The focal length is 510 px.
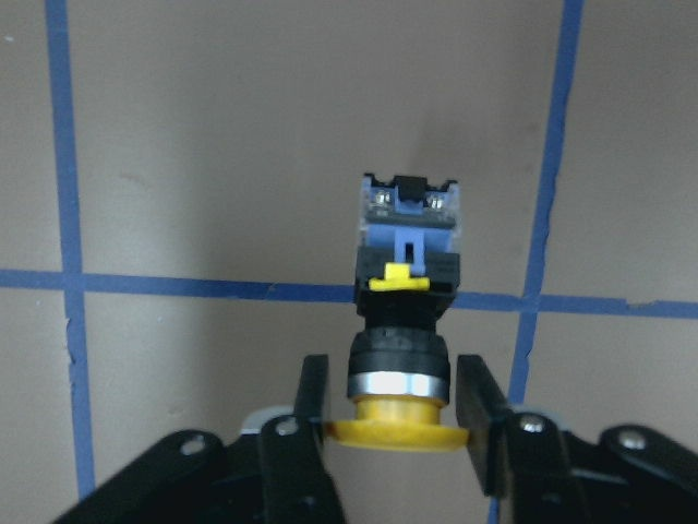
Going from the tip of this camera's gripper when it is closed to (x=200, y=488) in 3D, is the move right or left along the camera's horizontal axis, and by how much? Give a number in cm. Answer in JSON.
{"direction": "left", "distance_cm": 4.2}

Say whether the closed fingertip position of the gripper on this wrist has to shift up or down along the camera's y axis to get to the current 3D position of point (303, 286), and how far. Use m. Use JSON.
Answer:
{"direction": "up", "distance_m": 0.025}

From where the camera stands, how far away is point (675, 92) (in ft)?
0.846

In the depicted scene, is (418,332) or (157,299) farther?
(157,299)

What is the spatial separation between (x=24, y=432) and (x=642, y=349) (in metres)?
0.347

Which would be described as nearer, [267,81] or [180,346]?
[267,81]

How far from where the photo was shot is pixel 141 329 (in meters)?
0.267

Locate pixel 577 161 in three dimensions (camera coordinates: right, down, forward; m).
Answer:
(0.113, -0.051, 0.262)

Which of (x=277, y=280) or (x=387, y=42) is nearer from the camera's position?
(x=387, y=42)

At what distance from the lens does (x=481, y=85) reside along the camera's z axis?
0.251 m

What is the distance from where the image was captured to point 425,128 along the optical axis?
0.833 ft

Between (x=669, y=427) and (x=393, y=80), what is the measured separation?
258mm

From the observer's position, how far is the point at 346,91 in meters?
0.247

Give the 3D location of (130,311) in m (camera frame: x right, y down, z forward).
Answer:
(-0.118, 0.027, 0.265)

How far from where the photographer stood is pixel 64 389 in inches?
10.71

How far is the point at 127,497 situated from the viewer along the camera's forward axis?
0.089 meters

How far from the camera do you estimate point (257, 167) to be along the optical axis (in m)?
0.253

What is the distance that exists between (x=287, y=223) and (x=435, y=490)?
7.10 inches

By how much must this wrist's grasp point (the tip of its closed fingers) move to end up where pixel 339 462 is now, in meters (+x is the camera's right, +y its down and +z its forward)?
(-0.022, 0.077, 0.134)

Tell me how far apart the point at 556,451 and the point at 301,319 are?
185mm

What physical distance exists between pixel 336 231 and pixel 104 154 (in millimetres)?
119

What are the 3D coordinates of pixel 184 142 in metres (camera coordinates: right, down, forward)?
(-0.084, -0.057, 0.248)

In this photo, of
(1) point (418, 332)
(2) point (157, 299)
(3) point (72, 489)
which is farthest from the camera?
(3) point (72, 489)

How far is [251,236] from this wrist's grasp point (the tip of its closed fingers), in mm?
131

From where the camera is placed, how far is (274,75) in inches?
9.60

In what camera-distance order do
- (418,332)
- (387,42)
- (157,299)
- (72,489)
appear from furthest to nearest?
(72,489)
(157,299)
(387,42)
(418,332)

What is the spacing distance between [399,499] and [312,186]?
0.190m
